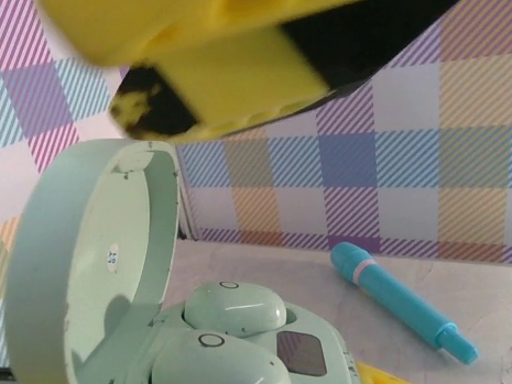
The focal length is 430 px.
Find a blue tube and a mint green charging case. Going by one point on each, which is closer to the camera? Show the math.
Blue tube: at (352, 262), depth ≈ 56.5 cm
Mint green charging case: at (86, 322), depth ≈ 6.7 cm
Depths: 6.7 < 56.5
Closer: mint green charging case
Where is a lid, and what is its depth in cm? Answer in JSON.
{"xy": [91, 256], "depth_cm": 6.9}
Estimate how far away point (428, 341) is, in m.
0.446
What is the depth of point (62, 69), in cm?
63.0
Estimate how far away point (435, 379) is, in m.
0.414
